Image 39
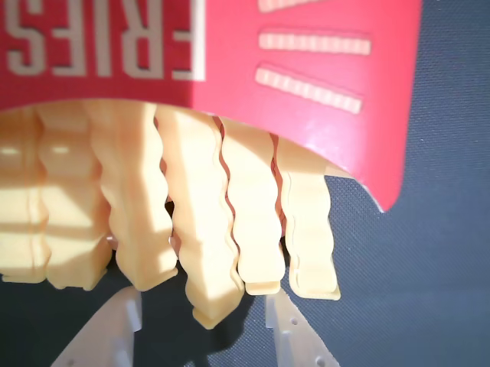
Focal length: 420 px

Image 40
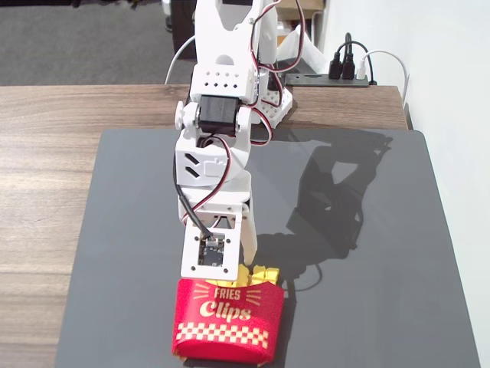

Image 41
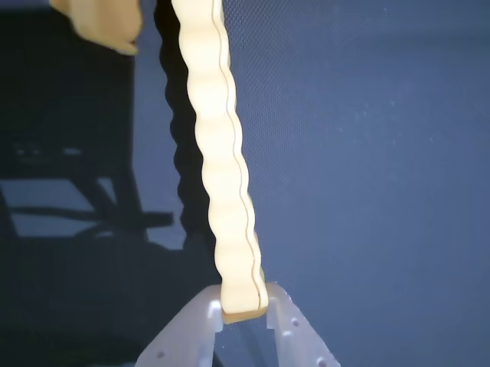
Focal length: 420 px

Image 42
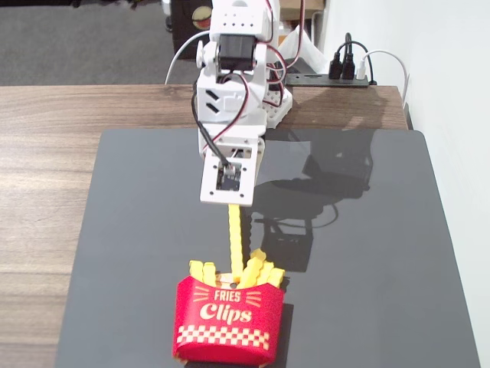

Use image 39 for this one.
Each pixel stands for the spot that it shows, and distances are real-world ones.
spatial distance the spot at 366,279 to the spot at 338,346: 2.9 centimetres
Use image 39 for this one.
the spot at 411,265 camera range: 13.7 centimetres
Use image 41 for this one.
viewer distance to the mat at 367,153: 13.4 centimetres
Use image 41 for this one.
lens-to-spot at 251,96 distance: 12.9 centimetres
